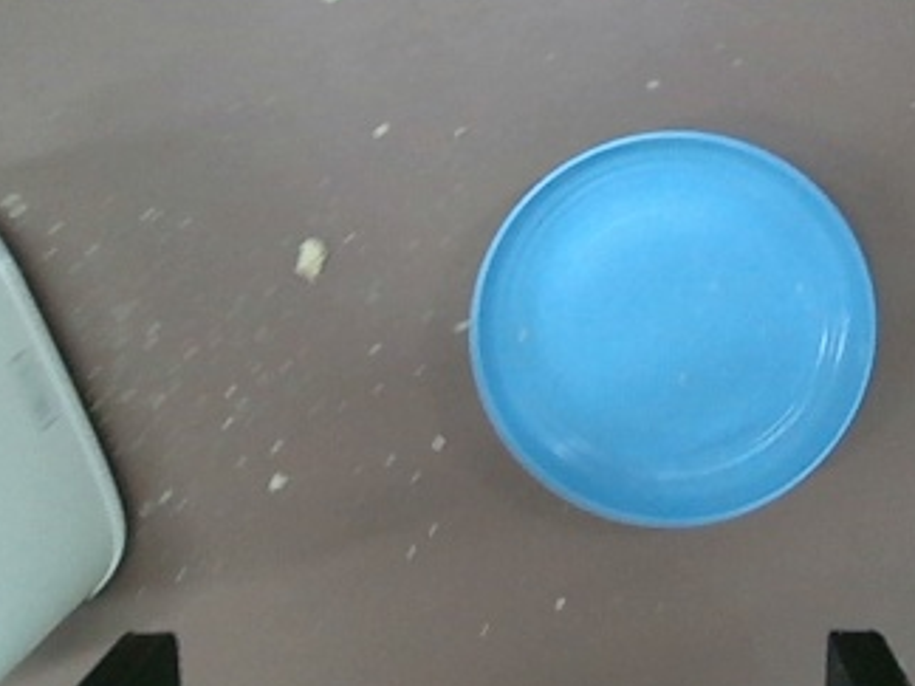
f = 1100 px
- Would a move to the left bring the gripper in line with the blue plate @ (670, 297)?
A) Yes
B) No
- B) No
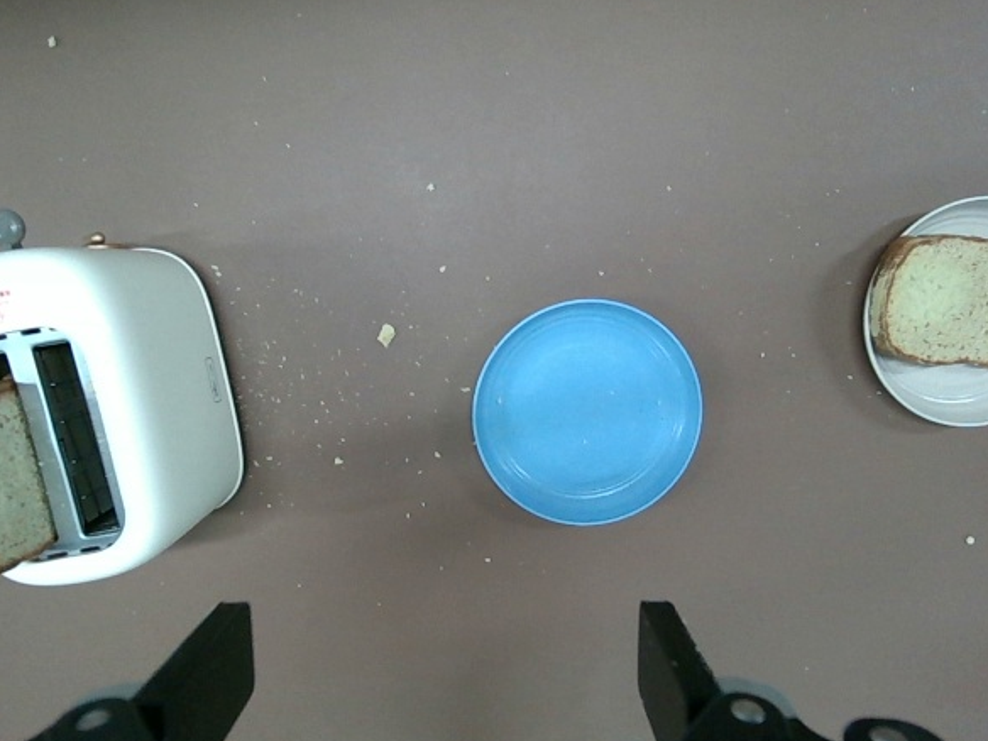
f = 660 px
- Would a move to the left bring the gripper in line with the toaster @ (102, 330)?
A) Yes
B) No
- A) Yes
